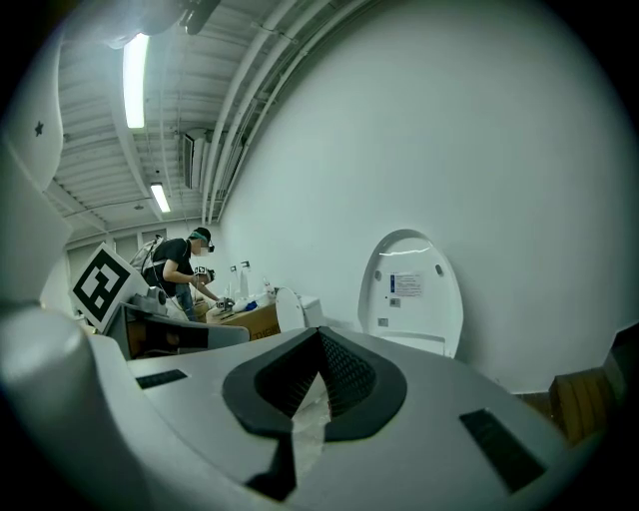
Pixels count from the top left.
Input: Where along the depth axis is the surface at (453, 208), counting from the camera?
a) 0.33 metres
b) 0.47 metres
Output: b
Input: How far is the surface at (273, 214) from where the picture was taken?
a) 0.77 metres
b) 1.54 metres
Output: b
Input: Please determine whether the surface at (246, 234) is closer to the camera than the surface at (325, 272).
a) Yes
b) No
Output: b
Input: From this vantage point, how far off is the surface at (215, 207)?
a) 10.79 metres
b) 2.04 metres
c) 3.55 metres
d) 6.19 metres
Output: c
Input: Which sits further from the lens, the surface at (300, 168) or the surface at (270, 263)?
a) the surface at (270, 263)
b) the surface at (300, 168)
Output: a
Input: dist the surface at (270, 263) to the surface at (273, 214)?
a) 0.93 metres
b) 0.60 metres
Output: b
